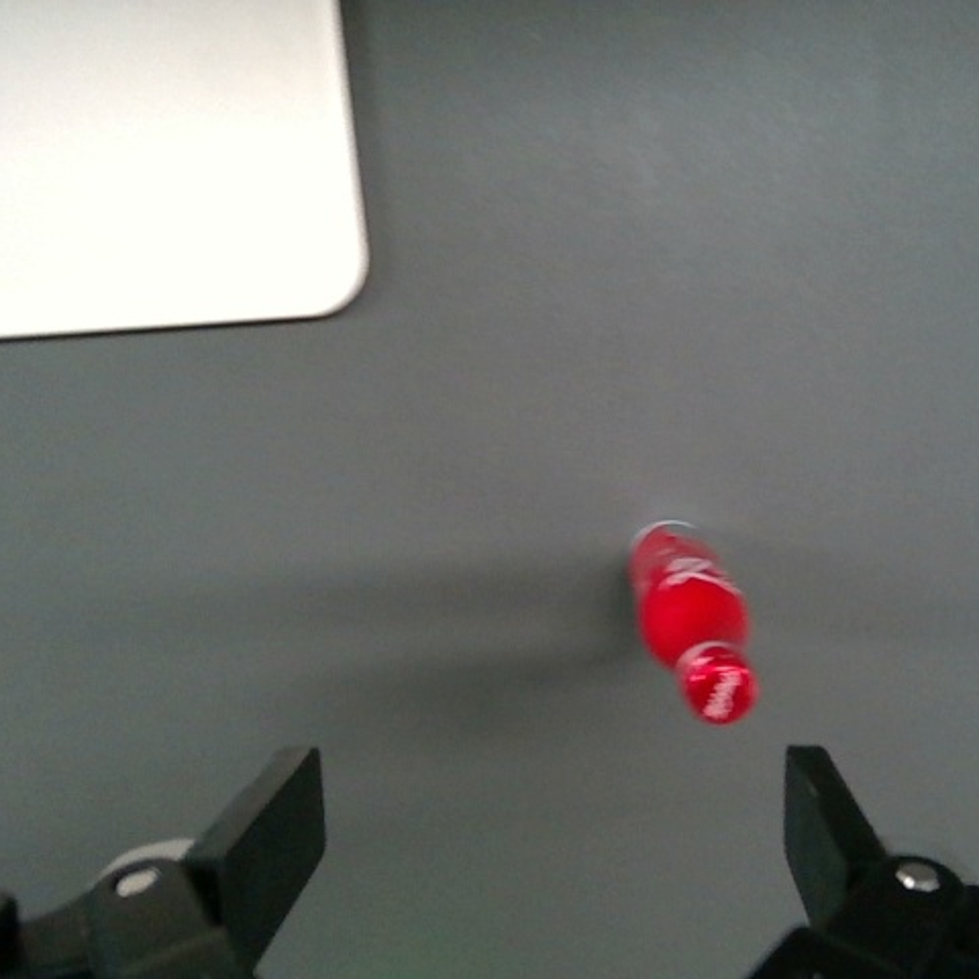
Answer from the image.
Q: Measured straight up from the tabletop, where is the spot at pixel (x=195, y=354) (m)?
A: 0.000 metres.
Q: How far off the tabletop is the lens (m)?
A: 0.465 metres.
